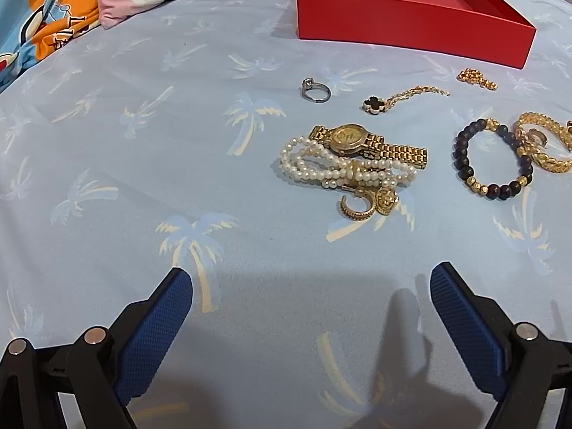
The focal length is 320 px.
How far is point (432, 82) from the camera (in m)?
0.24
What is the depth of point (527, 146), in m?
0.18
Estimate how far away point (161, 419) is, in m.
0.09
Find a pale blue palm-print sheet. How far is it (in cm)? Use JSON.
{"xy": [312, 383], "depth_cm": 10.1}
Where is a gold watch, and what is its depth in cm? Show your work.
Pixel: (349, 139)
Edges: (310, 133), (427, 153)
Apparent size = √((427 − 310)² + (153 − 133)²) = 119 px
Actual size ≈ 6.9 cm
Distance from the camera = focal length × actual size / apparent size = 320 × 6.9 / 119 = 18.6 cm
